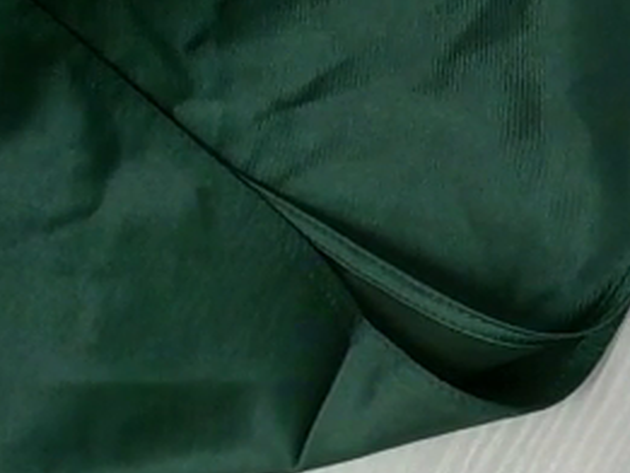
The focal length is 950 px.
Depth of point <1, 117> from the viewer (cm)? about 34.1 centimetres
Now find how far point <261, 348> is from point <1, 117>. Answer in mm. about 117 millimetres
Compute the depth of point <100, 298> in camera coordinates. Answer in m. about 0.330 metres
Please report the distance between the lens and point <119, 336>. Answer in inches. about 12.9 inches
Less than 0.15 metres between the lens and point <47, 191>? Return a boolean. false
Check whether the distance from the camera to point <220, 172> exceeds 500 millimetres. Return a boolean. false
